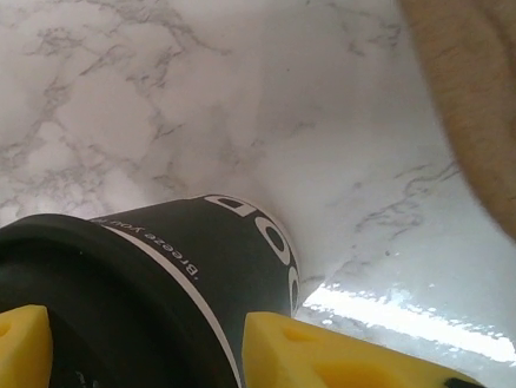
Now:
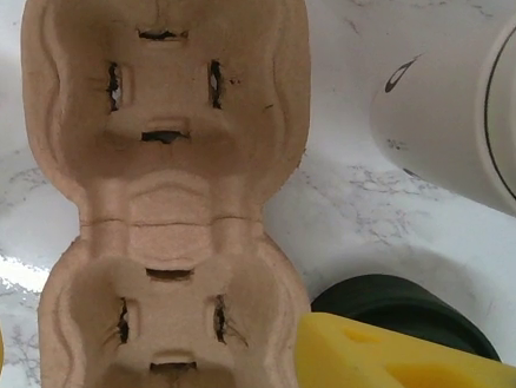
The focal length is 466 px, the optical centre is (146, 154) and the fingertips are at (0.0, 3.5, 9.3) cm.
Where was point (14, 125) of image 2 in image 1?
[344, 147]
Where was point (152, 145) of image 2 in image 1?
out of view
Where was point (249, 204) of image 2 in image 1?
out of view
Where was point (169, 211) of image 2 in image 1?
out of view
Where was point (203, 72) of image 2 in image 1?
out of view
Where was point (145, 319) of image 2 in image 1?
out of view
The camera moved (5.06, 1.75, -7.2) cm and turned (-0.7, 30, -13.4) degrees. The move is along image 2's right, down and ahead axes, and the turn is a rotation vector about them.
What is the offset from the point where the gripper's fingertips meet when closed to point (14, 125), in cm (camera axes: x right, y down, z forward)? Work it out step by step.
Same point in image 1: (344, 147)
Lens distortion: small
Without the rotation = (344, 147) rotated by (0.7, -30, 13.4) degrees = (88, 157)
Shift in x = 88 - 14 = 74 px
Pixels from centre = 88 - 146 = -58 px
Depth = (focal length · move right - pixels from centre · move ahead) / shift = (466 · 5.06 - (-58) · (-7.2)) / 74 = (2357.96 - 417.6) / 74 = 1940.36 / 74 = 26.2 cm
Right of the camera = (x - centre x) · depth / focal length = (14 - 146) · 26.2 / 466 = -7.4 cm
Down from the camera = (y - centre y) · depth / focal length = (125 - 154) · 26.2 / 466 = -1.6 cm
From the fingertips = (right, down, depth) - fingertips = (-7.4, -1.6, 26.2) - (0.0, 3.5, 9.3) = (-7.4, -5.1, 16.9) cm
If I closed now, would that point be between the fingertips? no
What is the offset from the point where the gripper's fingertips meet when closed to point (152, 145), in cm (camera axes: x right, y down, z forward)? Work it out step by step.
Same point in image 1: out of view, so can't triangulate
Depth by eye ≈ 20.7 cm
Right of the camera = (x - centre x) · depth / focal length = (152 - 146) · 20.7 / 466 = 0.3 cm
Down from the camera = (y - centre y) · depth / focal length = (145 - 154) · 20.7 / 466 = -0.4 cm
From the fingertips = (right, down, depth) - fingertips = (0.3, -0.4, 20.7) - (0.0, 3.5, 9.3) = (0.3, -3.9, 11.4) cm
If I closed now, would that point be between the fingertips? no
